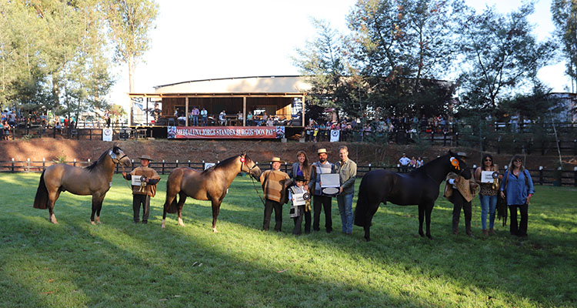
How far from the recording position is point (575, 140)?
2444cm

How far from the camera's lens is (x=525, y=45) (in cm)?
3080

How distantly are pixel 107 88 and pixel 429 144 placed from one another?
27894mm

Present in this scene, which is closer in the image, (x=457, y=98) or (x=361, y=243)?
(x=361, y=243)

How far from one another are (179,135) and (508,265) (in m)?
27.5

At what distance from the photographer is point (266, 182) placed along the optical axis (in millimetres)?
9172

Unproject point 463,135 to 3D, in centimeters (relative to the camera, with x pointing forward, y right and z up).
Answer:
(2769, 1146, 123)

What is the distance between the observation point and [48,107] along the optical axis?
116ft

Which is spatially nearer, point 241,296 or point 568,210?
point 241,296

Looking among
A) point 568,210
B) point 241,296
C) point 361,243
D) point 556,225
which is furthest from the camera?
point 568,210

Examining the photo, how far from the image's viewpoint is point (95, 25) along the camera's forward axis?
129ft

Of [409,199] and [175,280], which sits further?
[409,199]

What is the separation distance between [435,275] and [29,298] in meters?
5.60

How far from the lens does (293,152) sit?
30.0 meters

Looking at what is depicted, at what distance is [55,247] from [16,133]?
1220 inches

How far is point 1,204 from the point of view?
41.1 ft

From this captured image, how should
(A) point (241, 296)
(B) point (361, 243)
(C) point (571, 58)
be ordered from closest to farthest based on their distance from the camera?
(A) point (241, 296)
(B) point (361, 243)
(C) point (571, 58)

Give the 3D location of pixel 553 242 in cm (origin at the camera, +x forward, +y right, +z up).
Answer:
(852, 534, -178)

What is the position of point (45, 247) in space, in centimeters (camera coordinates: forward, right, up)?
(774, -444, -171)

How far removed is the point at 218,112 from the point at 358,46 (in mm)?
12578

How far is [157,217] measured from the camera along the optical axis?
10922mm

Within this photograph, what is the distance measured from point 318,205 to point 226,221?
2.68 metres

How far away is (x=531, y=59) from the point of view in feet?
102
